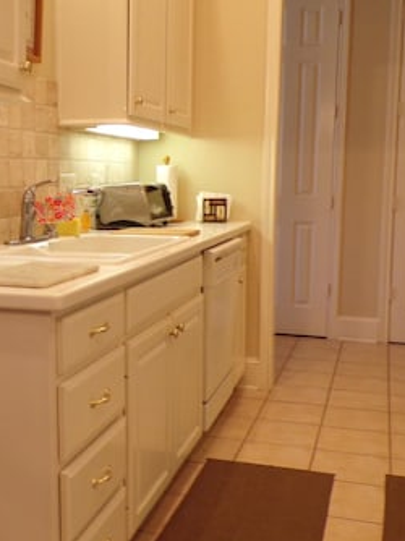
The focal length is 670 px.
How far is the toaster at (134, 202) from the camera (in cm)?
307.2
